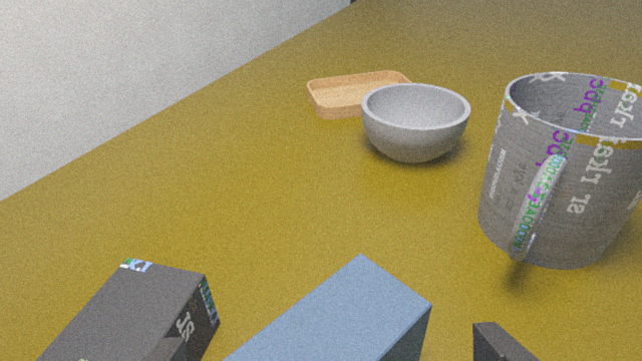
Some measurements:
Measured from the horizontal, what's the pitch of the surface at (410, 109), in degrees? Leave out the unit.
67
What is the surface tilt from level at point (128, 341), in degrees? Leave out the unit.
0
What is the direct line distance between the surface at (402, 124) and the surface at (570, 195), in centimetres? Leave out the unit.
20.3
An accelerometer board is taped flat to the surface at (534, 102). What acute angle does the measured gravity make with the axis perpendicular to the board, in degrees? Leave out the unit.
90
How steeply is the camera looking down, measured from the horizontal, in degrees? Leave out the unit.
36
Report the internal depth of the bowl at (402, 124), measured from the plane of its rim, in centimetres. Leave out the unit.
4.2
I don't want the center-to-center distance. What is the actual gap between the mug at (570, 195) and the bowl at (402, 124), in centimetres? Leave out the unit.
4.3
